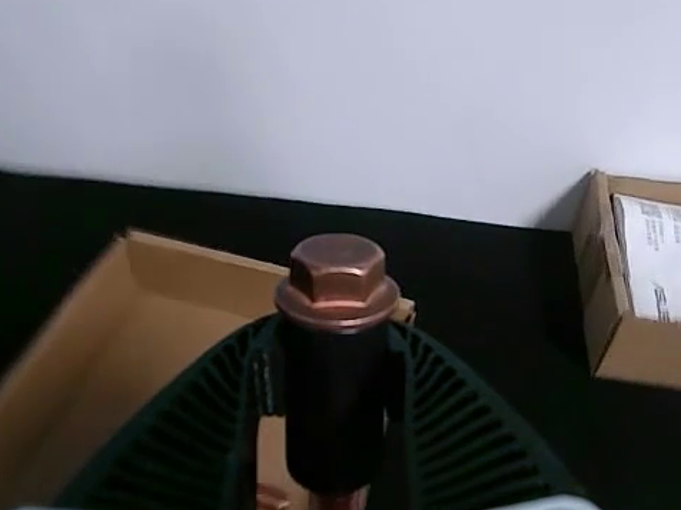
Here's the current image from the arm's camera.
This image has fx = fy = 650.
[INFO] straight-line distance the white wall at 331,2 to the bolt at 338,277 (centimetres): 24.1
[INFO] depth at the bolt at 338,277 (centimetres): 11.3
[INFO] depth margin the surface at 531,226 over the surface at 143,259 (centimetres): 6.9
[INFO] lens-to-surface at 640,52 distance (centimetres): 31.8
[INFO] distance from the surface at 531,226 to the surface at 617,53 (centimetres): 12.2
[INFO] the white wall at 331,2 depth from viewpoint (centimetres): 31.6
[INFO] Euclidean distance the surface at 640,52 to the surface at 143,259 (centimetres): 27.2
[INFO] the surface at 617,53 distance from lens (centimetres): 32.0
